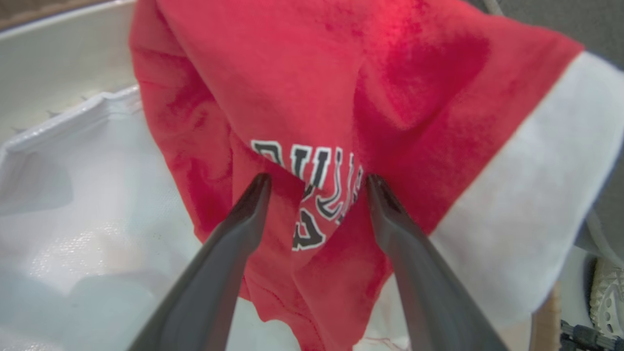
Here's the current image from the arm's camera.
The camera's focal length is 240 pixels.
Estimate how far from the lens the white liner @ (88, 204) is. roughly 4.8 inches
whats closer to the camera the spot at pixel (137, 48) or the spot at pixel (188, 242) the spot at pixel (137, 48)
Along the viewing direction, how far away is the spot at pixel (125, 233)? roughly 5.4 inches
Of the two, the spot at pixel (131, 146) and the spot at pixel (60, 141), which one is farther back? the spot at pixel (131, 146)
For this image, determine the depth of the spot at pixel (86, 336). roughly 4.7 inches
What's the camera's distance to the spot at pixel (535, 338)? roughly 4.3 inches
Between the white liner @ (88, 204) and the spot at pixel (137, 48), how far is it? roughly 3.8 inches
